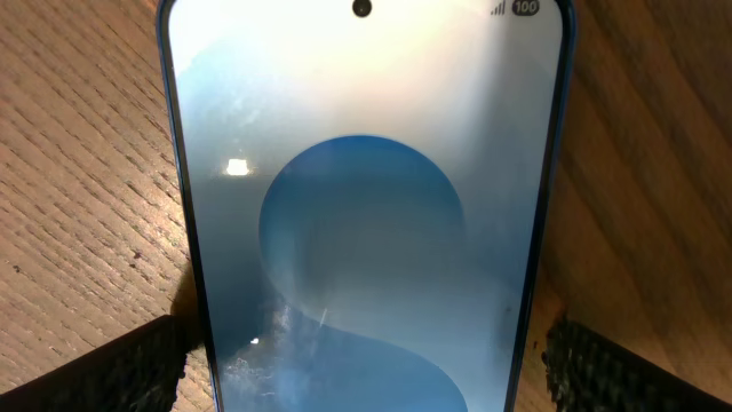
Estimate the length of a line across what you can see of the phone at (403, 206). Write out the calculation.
Actual size ≈ 7.5 cm
Endpoints: (184, 206), (546, 206)
Apparent size = 546 - 184 = 362 px
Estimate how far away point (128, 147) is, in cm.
8.1
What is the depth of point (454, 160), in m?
0.073
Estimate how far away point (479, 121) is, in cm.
7.0
